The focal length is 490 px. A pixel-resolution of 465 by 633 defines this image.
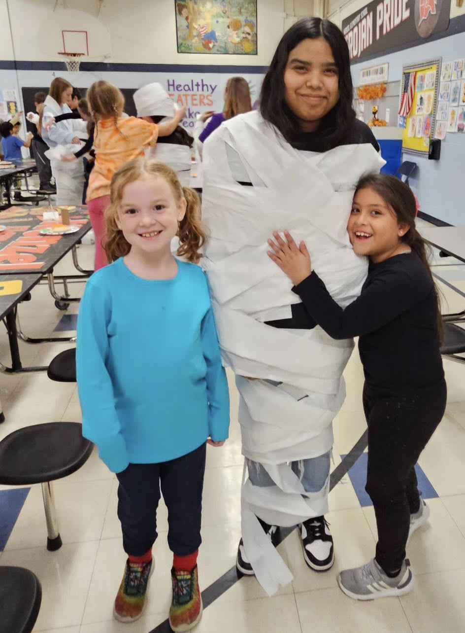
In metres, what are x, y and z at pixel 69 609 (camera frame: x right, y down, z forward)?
(-0.45, 0.81, 1.36)

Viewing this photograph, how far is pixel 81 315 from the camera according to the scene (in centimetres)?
104

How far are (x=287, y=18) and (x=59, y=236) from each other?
9.22 metres

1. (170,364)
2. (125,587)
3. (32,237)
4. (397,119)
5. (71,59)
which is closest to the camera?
(170,364)

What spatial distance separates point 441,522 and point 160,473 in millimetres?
990

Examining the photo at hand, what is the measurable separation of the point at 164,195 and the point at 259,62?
1011 centimetres

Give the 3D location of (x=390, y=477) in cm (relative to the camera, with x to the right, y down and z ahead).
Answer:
(39, 40, 121)

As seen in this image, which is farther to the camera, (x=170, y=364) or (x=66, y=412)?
(x=66, y=412)

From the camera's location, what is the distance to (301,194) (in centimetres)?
111

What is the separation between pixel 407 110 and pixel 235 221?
625cm

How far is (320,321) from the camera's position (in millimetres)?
1127

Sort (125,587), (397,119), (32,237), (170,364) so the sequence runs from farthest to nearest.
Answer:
1. (397,119)
2. (32,237)
3. (125,587)
4. (170,364)

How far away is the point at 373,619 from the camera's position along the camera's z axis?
131 centimetres

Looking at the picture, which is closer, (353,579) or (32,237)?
(353,579)

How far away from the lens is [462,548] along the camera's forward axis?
59.9 inches

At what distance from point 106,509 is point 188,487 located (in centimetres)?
63

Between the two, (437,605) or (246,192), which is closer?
(246,192)

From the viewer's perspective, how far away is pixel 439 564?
57.8 inches

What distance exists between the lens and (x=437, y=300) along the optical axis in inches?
46.0

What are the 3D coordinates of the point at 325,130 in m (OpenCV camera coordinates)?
(0.22, -0.43, 1.14)

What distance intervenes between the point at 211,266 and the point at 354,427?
1279mm

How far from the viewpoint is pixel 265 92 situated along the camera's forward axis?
3.77 ft

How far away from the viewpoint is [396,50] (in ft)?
21.6
